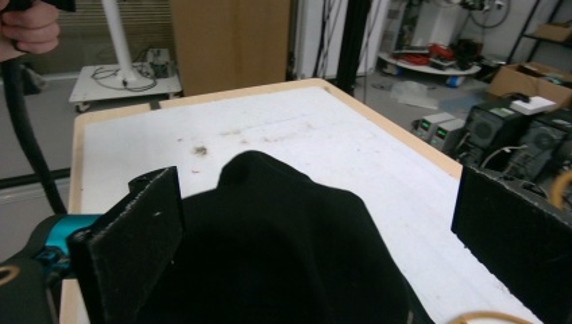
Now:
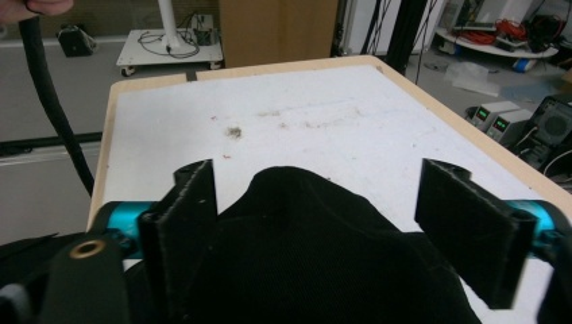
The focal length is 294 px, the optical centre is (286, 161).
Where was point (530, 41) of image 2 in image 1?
[457, 60]
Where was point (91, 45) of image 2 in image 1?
[39, 83]
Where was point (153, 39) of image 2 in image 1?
[107, 74]
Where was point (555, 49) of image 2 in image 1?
[477, 66]
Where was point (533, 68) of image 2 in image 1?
[463, 83]
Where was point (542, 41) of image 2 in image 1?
[467, 60]
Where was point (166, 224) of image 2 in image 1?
on the gripper
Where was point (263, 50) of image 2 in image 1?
[221, 79]
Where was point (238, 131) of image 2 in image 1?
[203, 149]
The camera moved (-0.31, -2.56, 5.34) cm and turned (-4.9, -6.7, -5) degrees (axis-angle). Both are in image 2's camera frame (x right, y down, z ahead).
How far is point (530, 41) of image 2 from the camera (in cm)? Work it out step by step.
In image 1: (457, 60)
Lens distortion: small
Without the rotation = (457, 60) rotated by (4.9, 6.7, 5) degrees = (524, 40)
Disparity in x = 524 − 530 = -6 px, too small to triangulate
Depth by eye ≈ 242.4 cm
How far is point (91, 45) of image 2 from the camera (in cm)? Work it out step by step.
In image 1: (39, 83)
Lens distortion: small
Without the rotation = (39, 83) rotated by (4.9, 6.7, 5) degrees = (95, 44)
Disparity in x = 95 − 91 = 4 px, too small to triangulate
Depth by eye ≈ 218.3 cm
